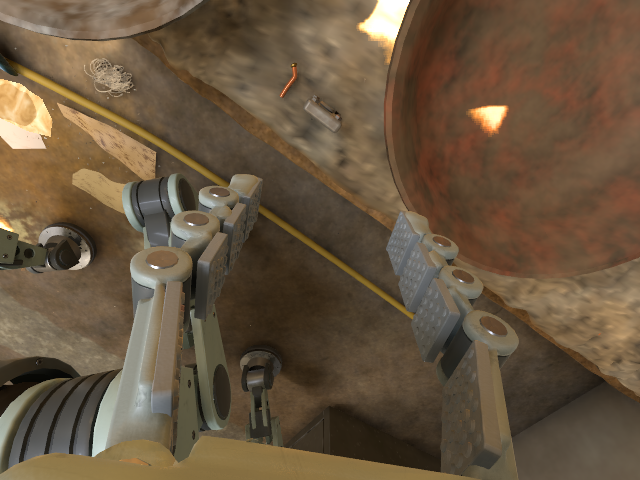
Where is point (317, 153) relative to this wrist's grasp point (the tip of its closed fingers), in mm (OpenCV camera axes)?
(-6, -96, 239)

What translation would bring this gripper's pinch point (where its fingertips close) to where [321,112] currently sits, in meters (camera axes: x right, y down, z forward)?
(-0.002, -0.120, 0.180)

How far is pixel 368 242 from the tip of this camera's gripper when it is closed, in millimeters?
480

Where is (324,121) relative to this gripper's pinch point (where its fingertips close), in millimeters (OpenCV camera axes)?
(1, -113, 183)

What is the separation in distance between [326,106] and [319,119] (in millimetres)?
18

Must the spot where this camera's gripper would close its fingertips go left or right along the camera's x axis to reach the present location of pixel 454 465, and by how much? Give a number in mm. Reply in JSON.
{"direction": "right", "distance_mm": 26}

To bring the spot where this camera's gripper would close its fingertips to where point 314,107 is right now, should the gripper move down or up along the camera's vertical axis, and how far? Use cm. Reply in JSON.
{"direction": "up", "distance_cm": 12.4}

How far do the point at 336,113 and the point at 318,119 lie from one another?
0.116 ft

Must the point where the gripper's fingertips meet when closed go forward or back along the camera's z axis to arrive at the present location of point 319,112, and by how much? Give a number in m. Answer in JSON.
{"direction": "forward", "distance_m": 0.180}

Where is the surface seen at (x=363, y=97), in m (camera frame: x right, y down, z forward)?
(0.046, -0.152, 0.361)

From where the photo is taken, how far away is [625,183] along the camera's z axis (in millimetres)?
365

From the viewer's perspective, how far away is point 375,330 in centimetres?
72.1

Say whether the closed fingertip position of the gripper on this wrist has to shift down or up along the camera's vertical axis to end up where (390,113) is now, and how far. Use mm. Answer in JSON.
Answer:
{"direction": "up", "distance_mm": 100}

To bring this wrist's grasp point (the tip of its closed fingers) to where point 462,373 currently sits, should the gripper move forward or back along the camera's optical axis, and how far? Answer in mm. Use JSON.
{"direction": "back", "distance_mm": 59}

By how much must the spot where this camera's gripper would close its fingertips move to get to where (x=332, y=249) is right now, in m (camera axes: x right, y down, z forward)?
(0.020, 0.022, 0.480)

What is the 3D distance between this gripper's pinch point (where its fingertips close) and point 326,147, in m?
0.255

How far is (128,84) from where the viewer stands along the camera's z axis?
1.636 feet

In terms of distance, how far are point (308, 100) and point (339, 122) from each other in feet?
0.120

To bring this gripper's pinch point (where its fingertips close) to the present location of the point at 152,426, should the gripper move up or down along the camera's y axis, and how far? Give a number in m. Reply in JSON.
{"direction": "down", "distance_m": 0.037}

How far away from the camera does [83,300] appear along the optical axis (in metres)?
0.693
